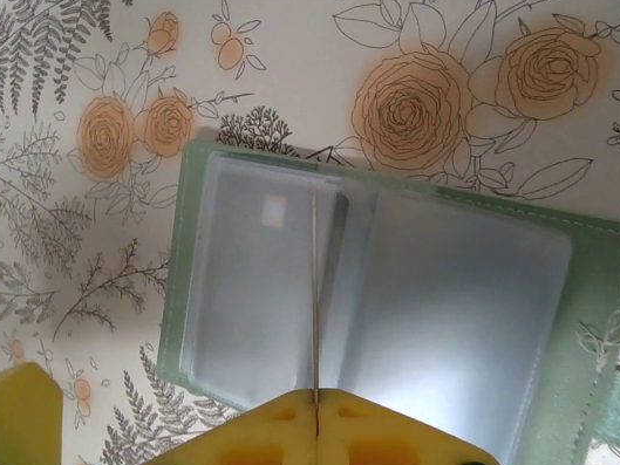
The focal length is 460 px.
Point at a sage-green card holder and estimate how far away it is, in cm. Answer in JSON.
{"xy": [475, 310], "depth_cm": 14.4}
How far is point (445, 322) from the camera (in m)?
0.148
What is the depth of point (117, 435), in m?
0.226
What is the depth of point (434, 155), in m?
0.147
